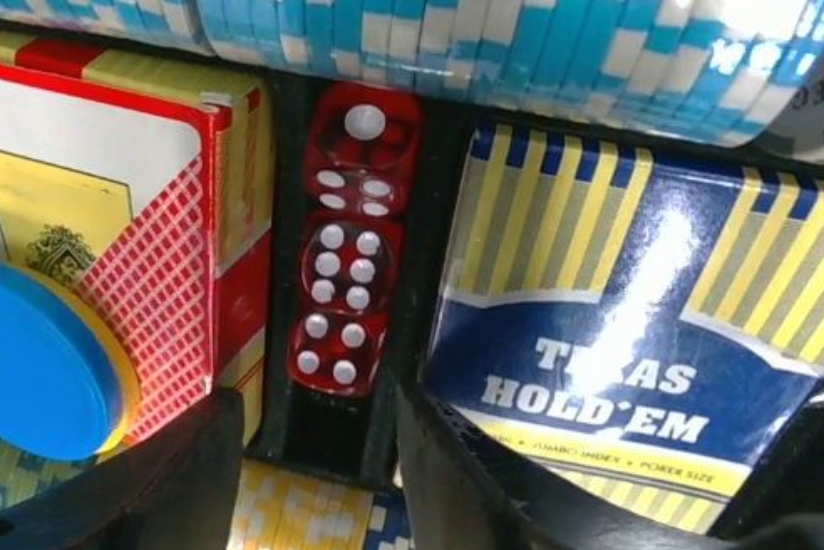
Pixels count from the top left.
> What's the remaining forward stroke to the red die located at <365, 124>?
1.3 cm
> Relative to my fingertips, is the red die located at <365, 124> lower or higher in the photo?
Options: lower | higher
higher
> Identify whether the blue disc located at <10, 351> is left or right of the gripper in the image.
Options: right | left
left
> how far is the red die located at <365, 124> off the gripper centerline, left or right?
0.9 cm to the right
